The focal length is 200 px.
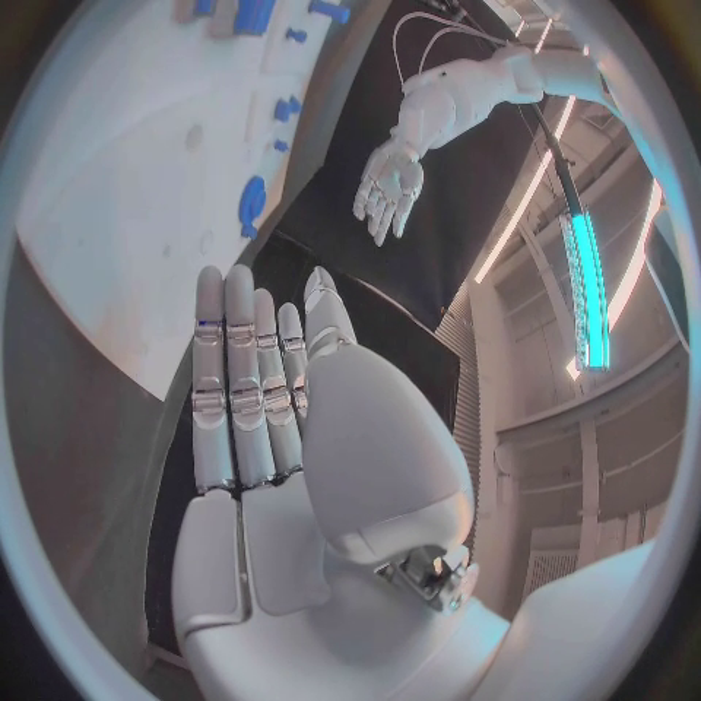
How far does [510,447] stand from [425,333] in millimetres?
1421

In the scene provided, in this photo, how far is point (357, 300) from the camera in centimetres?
100.6

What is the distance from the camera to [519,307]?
1988 millimetres

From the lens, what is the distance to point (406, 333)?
1101 millimetres

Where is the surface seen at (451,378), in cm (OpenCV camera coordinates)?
(72.2, 15.8, 119.5)

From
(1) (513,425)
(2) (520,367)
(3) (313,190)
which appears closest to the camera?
(3) (313,190)

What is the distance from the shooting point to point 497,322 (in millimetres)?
2014

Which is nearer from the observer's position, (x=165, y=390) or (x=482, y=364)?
(x=165, y=390)

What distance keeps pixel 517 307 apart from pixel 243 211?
3.076 m

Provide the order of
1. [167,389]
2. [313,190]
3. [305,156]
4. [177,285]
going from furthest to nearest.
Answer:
[313,190], [305,156], [167,389], [177,285]

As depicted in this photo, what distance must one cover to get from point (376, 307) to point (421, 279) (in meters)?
0.300

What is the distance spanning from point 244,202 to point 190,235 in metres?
0.101

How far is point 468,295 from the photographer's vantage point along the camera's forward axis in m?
1.792

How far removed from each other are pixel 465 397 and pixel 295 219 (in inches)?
58.26

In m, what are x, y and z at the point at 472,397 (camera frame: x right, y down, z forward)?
(1.043, 0.314, 1.383)

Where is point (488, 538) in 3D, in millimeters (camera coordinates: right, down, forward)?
(1199, 1249, 1084)

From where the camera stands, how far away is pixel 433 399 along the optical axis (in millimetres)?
1073

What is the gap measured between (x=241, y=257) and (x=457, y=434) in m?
1.447

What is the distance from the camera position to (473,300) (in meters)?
1.833

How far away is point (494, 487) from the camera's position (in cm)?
125.3

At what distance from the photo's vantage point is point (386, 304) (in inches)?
42.76

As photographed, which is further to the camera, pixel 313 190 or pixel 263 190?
pixel 313 190

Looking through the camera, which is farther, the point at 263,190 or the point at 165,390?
the point at 263,190
